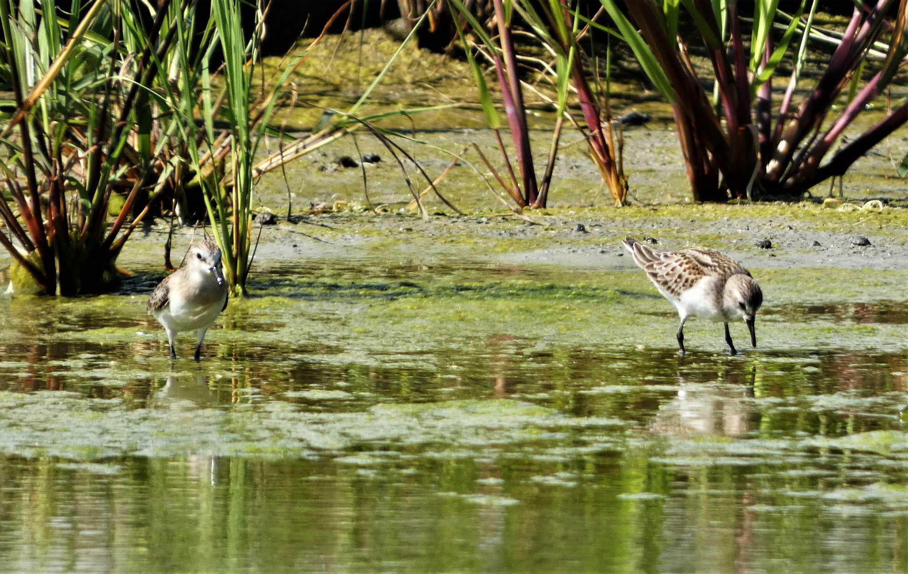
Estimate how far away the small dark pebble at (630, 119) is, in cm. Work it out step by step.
Edges: (614, 120), (651, 118)
Actual size ≈ 33.7 cm
Size in the image = sqrt((651 - 614)^2 + (120 - 118)^2) = 37 px
Focal length ≈ 2720 px
Depth = focal length * actual size / size in the image = 2720 * 33.7 / 37 = 2477.4 cm
